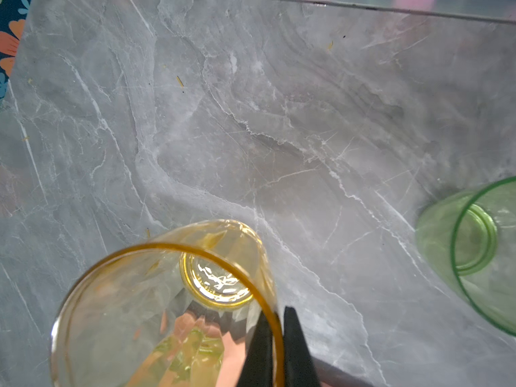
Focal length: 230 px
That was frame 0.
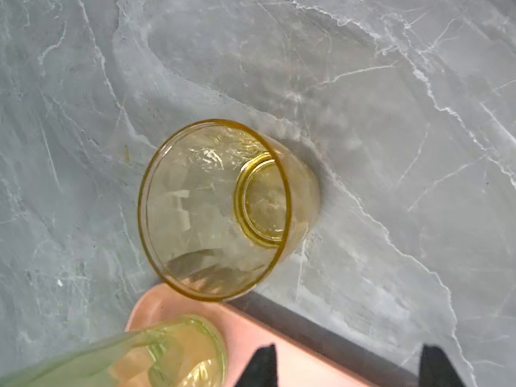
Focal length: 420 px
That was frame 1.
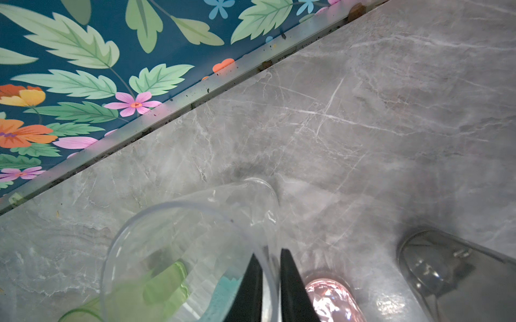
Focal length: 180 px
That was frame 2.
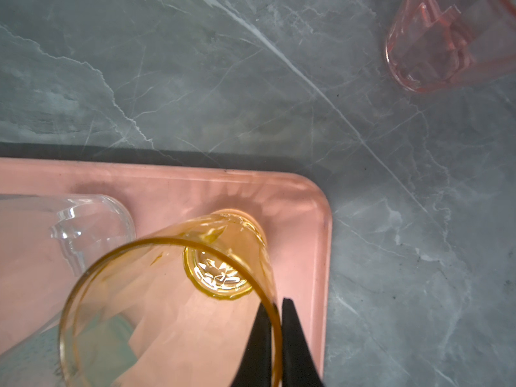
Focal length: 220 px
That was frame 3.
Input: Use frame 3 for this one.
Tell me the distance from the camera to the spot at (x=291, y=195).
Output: 6.6 inches
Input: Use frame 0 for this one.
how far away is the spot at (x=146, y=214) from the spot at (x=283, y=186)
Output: 7.0 inches
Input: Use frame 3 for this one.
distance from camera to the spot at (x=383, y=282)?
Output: 6.8 inches
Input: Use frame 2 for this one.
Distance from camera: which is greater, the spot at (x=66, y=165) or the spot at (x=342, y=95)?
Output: the spot at (x=66, y=165)
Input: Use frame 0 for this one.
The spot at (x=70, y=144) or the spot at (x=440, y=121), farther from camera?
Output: the spot at (x=70, y=144)
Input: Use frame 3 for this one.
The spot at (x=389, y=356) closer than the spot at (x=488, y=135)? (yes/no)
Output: no
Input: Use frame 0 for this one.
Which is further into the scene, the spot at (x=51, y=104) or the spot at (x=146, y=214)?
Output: the spot at (x=51, y=104)
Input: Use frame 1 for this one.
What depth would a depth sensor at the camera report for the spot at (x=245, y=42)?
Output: 12.2 inches
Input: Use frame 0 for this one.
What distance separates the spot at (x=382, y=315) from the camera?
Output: 8.3 inches
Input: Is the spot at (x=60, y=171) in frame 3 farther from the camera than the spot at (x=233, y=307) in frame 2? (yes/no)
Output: yes
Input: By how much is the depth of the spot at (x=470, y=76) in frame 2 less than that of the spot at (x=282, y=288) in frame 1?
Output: 4.9 inches
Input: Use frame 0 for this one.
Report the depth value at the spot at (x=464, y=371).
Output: 7.4 inches
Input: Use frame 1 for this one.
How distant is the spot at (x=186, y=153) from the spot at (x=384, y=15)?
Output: 6.2 inches
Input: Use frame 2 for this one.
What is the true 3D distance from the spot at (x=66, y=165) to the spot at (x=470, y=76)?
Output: 22.0 inches
